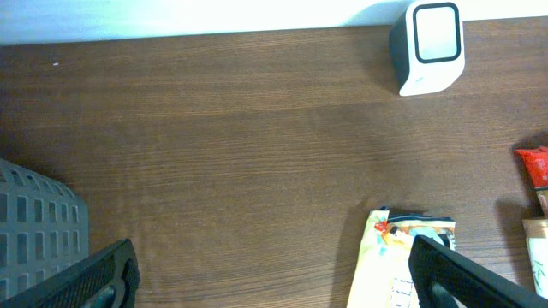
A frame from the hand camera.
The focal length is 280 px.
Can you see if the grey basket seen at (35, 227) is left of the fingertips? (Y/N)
Y.
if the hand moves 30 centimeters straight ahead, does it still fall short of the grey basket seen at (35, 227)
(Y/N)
N.
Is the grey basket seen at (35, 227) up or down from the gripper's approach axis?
Down.
